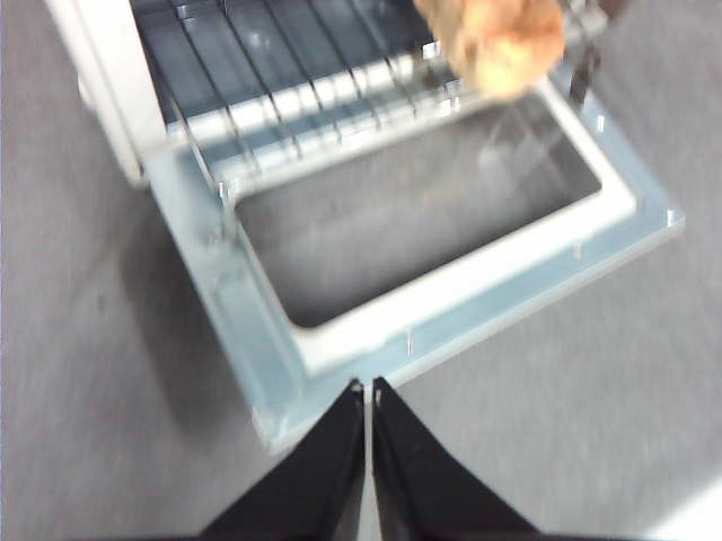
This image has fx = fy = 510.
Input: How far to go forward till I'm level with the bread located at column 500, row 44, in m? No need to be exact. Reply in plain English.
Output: The along-axis distance from the fingertips to the bread located at column 500, row 44 works out to 0.17 meters.
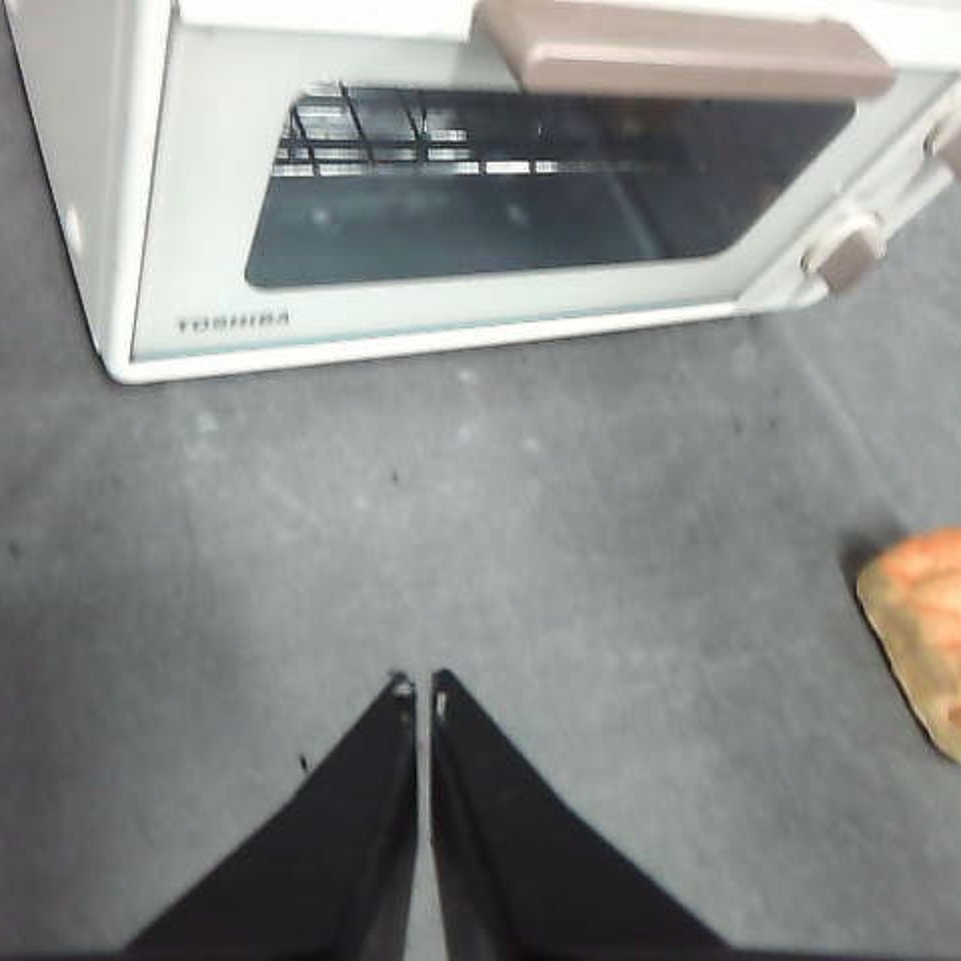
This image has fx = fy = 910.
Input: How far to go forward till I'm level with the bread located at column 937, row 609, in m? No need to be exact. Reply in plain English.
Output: The along-axis distance from the fingertips to the bread located at column 937, row 609 works out to 0.24 meters.
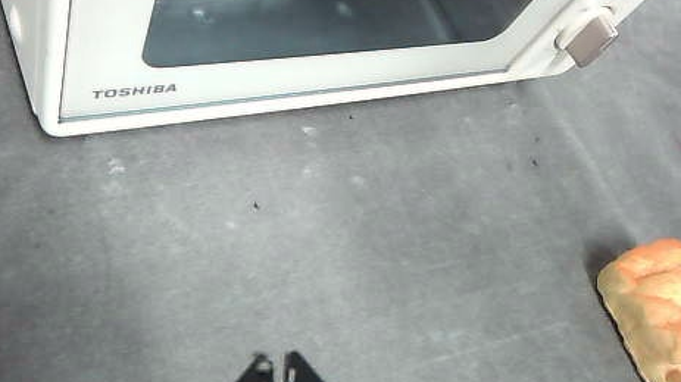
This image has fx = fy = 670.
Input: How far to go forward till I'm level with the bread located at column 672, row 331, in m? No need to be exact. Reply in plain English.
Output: The along-axis distance from the fingertips to the bread located at column 672, row 331 works out to 0.22 meters.
